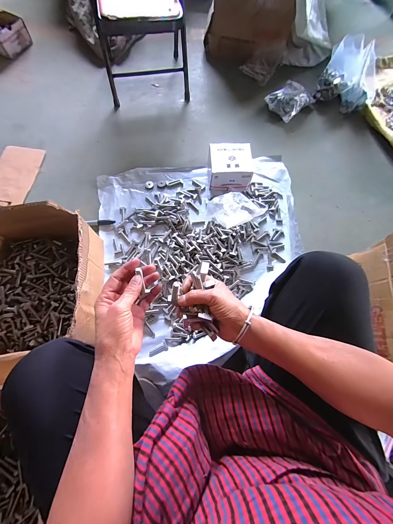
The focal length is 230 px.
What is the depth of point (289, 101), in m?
0.926
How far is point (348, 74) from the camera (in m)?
0.846
